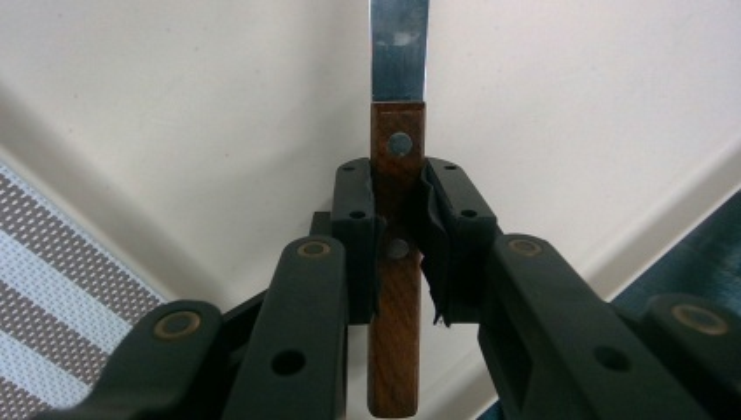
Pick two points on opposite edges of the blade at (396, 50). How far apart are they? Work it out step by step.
Physical size ≈ 1.2 cm
Opposite edges: (373, 50), (425, 50)
Size in pixels = 425 - 373 = 52 px
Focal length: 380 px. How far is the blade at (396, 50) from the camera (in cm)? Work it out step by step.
Depth = focal length × physical size / size in pixels = 380 × 1.2 / 52 = 8.8 cm
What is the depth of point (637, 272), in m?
0.16
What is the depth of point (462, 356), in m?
0.15
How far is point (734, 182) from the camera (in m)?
0.16
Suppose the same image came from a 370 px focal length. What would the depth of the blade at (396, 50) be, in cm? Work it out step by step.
Depth = focal length × physical size / size in pixels = 370 × 1.2 / 52 = 8.5 cm
